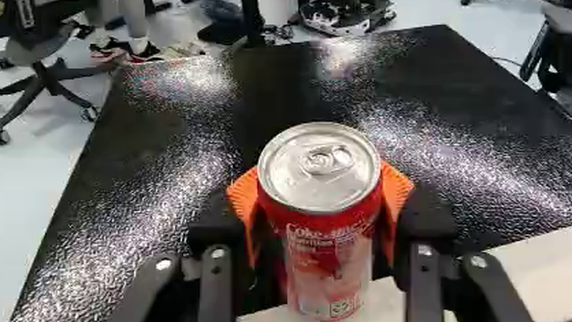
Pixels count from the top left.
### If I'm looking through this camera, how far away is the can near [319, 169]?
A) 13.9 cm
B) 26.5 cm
A)

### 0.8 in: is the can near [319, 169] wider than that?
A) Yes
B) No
A)

